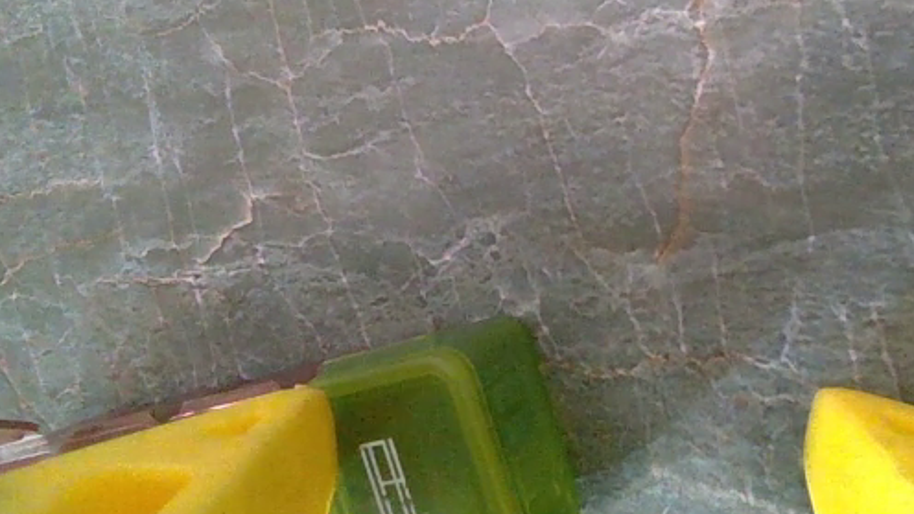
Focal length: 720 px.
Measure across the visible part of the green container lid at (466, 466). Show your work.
True size ≈ 3.1 cm
Opposite edges: (340, 483), (564, 453)
Size in pixels = √((564 − 340)² + (483 − 453)²) = 226 px
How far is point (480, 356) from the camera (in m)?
0.096
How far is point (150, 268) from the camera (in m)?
0.142
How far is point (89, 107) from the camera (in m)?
0.145
